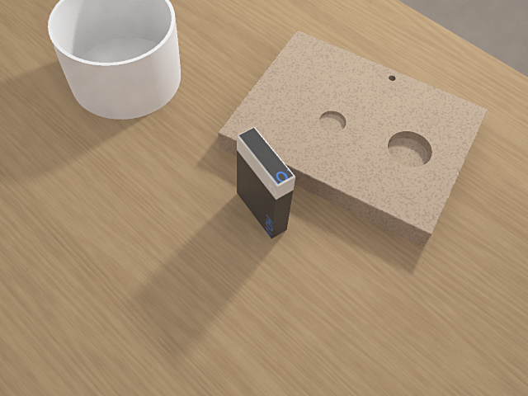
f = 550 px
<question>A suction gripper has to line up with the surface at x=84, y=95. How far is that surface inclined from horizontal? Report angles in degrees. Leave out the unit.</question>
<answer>88</answer>
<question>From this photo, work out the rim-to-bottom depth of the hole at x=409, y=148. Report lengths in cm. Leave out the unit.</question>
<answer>0.8</answer>
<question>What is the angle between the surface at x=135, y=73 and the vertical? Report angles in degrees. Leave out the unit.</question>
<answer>0</answer>
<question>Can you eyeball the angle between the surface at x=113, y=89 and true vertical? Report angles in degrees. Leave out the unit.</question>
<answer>1</answer>
